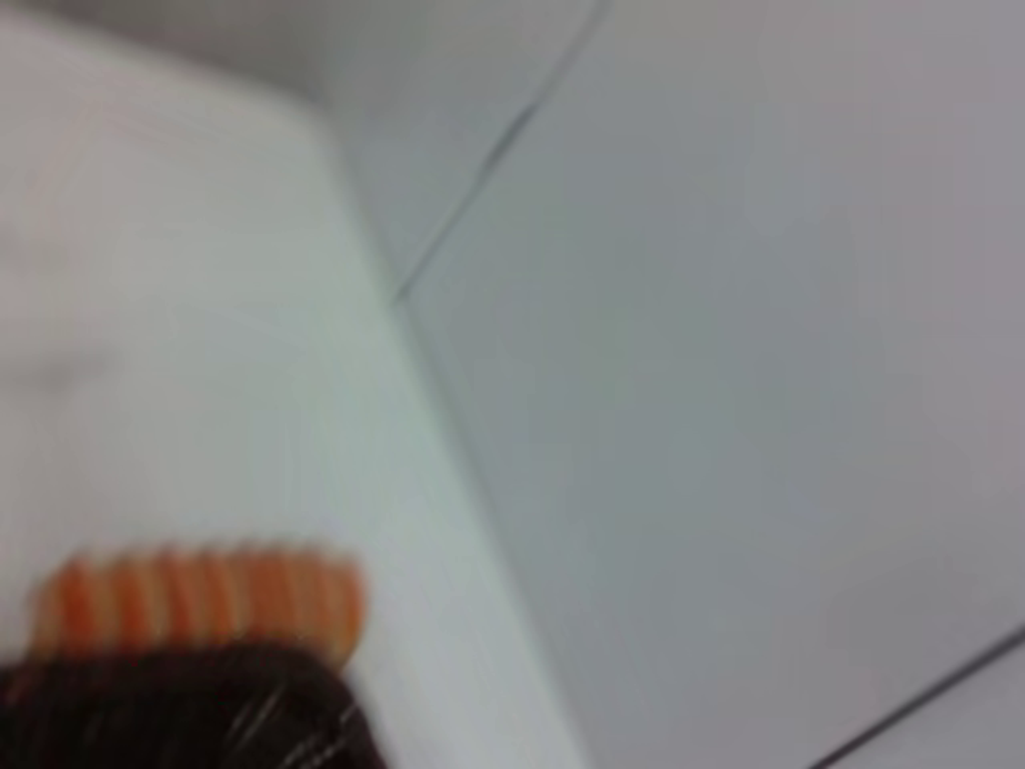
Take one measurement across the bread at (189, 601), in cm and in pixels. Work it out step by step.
Real size ≈ 14.3 cm
Edges: (34, 595), (364, 609)
Size in the image = √((364 - 34)² + (609 - 595)²) = 330 px
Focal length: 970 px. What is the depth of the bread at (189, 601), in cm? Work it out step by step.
Distance = focal length × real size / size in the image = 970 × 14.3 / 330 = 42.0 cm
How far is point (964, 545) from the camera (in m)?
0.378
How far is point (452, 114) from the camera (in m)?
0.632
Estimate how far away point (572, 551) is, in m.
0.538
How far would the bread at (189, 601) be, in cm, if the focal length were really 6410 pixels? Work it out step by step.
Distance = focal length × real size / size in the image = 6410 × 14.3 / 330 = 277.8 cm
